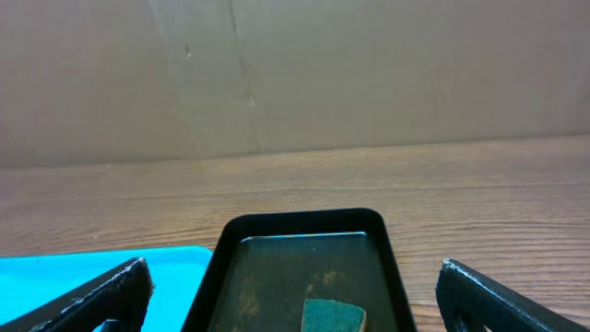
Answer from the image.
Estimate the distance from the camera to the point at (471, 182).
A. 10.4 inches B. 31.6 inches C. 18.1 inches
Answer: C
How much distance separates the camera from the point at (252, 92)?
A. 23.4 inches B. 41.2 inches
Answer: A
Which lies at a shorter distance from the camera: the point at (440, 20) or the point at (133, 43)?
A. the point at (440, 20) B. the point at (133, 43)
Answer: A
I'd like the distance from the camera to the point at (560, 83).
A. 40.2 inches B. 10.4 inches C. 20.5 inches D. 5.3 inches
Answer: C
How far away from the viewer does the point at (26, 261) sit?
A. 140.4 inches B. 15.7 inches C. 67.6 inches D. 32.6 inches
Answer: B
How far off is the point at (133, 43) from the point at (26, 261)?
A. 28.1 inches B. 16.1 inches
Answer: B
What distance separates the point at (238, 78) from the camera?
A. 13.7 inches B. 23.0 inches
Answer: B
